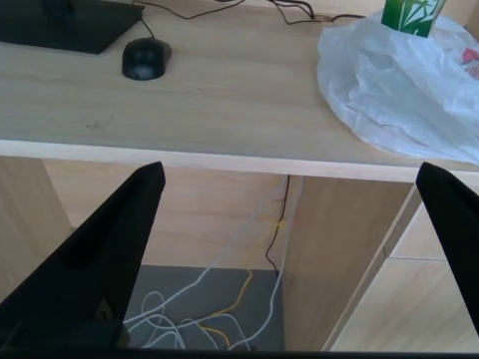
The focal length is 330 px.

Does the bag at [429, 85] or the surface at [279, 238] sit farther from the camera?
the surface at [279, 238]

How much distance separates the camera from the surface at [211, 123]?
0.334 metres

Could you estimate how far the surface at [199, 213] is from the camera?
1.016 metres

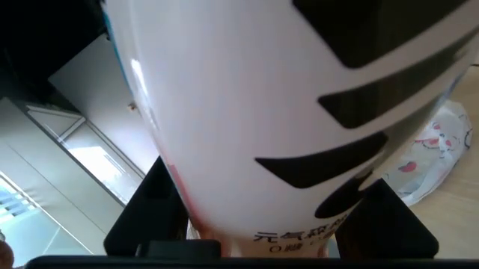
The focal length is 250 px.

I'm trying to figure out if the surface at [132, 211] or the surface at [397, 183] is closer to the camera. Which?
the surface at [132, 211]

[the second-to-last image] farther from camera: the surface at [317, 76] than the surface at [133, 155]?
yes

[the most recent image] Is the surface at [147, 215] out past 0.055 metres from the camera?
yes

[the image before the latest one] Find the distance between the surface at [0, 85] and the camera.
0.366 metres

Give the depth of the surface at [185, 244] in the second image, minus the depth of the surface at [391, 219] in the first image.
-0.314 metres

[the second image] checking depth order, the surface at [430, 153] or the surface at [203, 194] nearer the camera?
the surface at [203, 194]

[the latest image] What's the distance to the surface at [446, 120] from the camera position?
0.385 metres

